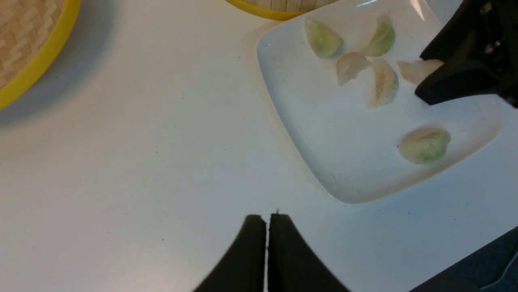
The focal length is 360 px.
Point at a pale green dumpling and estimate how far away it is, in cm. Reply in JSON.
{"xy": [324, 41], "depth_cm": 43.6}
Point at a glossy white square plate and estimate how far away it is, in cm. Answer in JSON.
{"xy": [346, 136], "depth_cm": 42.1}
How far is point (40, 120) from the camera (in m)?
0.407
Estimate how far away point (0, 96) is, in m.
0.334
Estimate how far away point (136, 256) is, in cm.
37.2
